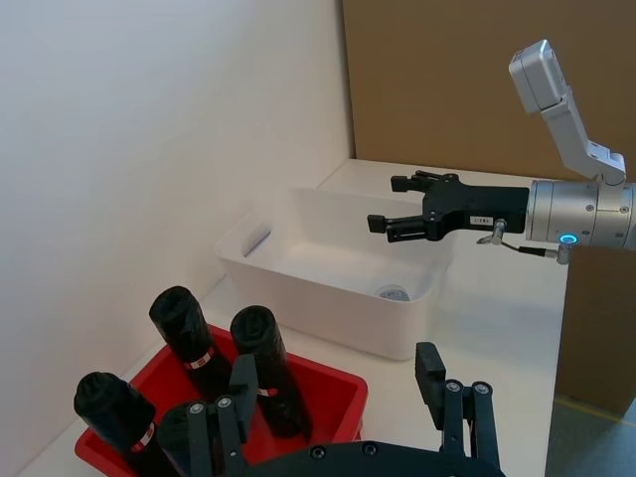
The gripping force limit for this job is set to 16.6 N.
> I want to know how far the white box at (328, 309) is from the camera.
18.5 inches
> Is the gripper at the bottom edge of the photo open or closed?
The gripper is open, with its fingers spread apart.
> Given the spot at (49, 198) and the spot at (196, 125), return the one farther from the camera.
the spot at (196, 125)
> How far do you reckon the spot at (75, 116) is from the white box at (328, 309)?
13.8 inches
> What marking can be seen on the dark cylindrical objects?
They have a thin band with red and a lighter colour around them.
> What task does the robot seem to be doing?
Moving black cylindrical objects between bins
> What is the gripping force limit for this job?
The gripping force limit is 16.6 N.
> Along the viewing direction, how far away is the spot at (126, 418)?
12.7 inches
